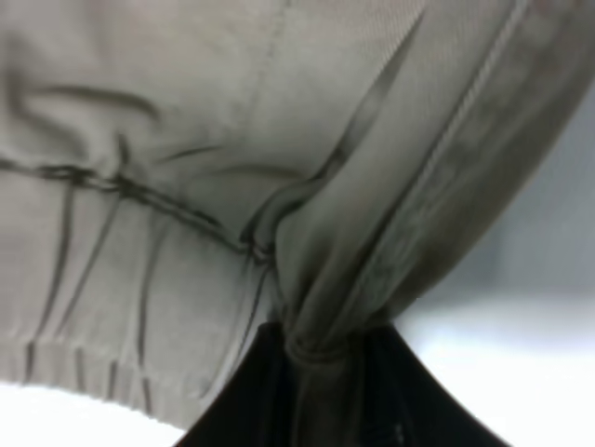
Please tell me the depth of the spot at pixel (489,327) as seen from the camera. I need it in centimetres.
I'd estimate 13.1 cm.
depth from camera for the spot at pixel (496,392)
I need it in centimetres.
About 13.6 cm.
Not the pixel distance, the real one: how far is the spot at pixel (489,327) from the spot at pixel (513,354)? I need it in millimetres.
About 9 mm, straight-line.
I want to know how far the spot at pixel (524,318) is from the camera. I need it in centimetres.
That's 12.9 cm.
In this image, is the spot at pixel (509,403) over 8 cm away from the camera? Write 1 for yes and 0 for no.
1
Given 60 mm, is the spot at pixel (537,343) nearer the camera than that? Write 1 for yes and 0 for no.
0
